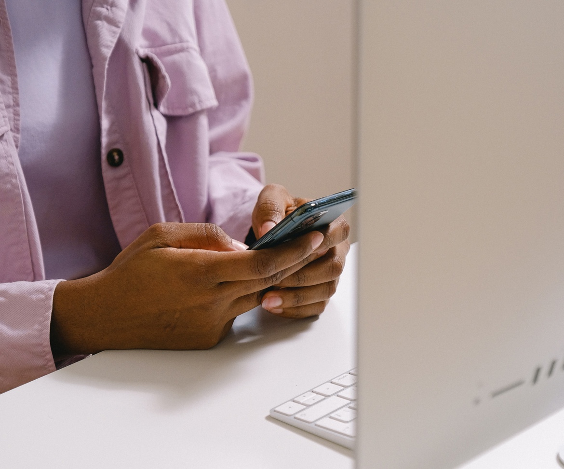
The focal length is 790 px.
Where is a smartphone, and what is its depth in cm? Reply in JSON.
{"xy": [307, 218], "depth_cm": 51.6}
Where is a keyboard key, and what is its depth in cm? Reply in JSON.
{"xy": [321, 409], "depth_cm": 46.7}
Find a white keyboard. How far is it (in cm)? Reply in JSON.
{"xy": [325, 410], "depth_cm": 46.6}
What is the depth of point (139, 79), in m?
0.765
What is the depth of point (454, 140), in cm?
32.3
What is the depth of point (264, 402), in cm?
48.5
